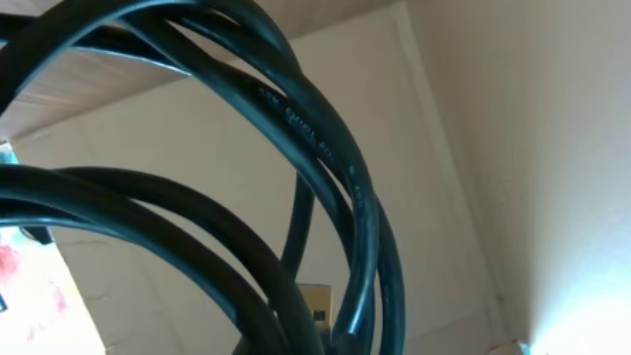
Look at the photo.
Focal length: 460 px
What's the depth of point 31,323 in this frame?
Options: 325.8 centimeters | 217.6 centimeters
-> 217.6 centimeters
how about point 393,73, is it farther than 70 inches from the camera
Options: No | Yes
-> No
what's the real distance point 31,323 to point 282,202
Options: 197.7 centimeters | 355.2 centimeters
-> 197.7 centimeters
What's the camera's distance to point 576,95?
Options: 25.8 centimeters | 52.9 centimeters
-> 52.9 centimeters
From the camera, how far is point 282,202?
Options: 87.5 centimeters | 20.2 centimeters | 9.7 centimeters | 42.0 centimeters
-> 87.5 centimeters
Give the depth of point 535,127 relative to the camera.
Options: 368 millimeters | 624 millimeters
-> 624 millimeters
